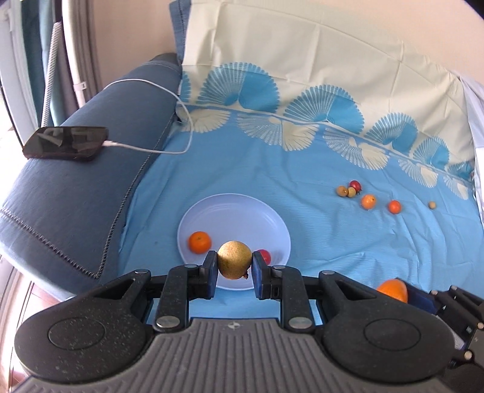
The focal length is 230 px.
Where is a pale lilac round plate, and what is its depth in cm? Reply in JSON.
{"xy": [230, 212], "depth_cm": 42.5}
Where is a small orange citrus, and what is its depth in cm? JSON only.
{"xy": [200, 242], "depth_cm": 35.0}
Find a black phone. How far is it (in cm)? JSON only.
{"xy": [65, 142], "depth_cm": 26.9}
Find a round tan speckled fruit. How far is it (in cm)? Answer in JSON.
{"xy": [234, 264], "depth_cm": 12.9}
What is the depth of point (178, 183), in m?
0.47
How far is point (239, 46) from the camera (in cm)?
54.1
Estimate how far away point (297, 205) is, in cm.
46.6
